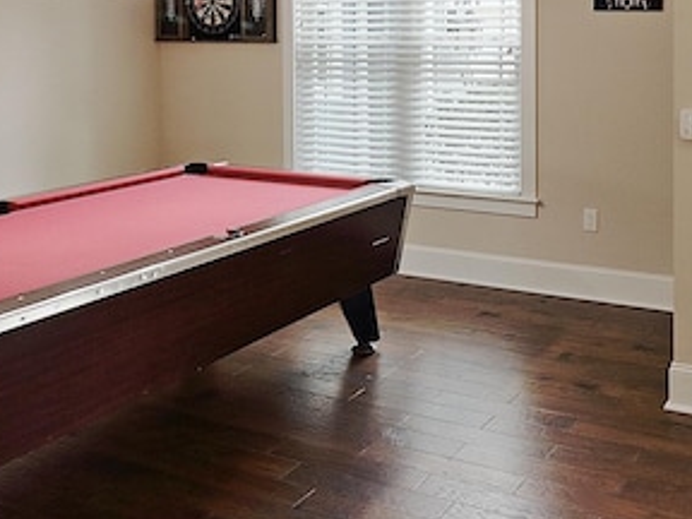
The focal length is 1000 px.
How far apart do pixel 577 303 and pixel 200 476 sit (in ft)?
9.02

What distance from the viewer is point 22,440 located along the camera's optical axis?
2736mm

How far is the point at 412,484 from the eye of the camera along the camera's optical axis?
3.50 meters

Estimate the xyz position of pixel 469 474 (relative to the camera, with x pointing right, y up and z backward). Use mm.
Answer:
(427, -732, -3567)

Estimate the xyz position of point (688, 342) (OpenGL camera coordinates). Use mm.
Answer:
(1365, -322, -4056)

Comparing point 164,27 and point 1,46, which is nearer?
point 1,46

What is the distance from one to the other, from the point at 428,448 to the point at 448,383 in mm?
662

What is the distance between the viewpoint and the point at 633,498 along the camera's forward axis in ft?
11.0

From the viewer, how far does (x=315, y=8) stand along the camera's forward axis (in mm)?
6248

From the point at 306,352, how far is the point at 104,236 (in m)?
1.56

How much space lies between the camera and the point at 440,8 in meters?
5.84

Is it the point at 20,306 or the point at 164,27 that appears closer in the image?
the point at 20,306

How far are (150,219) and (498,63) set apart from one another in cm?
268

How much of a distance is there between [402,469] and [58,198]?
182cm

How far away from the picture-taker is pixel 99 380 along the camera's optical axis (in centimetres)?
294

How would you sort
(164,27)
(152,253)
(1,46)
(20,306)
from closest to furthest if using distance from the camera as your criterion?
(20,306), (152,253), (1,46), (164,27)

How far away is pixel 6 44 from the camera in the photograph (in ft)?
18.5

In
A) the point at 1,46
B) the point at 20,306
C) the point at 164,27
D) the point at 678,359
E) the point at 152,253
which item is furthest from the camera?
the point at 164,27

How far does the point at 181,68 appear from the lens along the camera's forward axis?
678cm

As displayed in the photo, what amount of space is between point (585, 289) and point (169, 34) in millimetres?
3247

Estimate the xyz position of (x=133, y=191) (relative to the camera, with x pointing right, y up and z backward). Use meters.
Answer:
(-0.96, 0.31, -4.51)

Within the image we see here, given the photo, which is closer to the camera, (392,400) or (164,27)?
(392,400)

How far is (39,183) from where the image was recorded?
6023 millimetres
